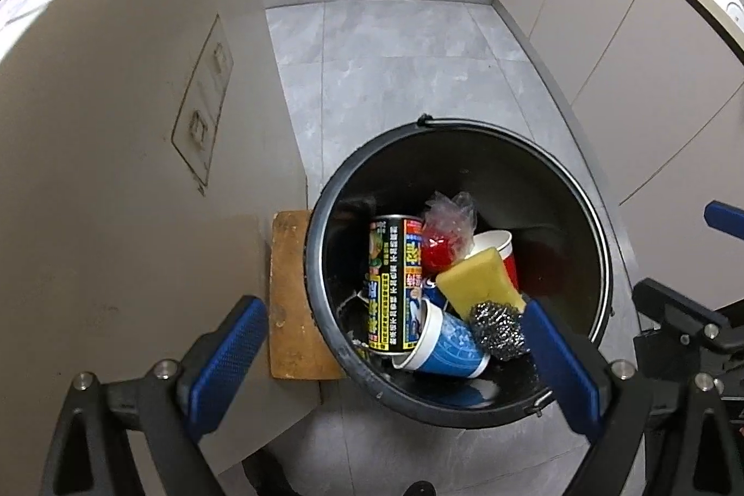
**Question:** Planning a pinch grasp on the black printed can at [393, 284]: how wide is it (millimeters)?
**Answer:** 54 mm.

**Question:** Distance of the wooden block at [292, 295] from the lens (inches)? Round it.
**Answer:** 18 in.

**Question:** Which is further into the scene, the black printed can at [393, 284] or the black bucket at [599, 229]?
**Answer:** The black printed can.

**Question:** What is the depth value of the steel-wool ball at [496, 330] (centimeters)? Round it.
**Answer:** 29 cm.

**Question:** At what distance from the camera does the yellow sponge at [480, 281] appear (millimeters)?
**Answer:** 310 mm.

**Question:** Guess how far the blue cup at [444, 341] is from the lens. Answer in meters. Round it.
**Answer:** 0.29 m.

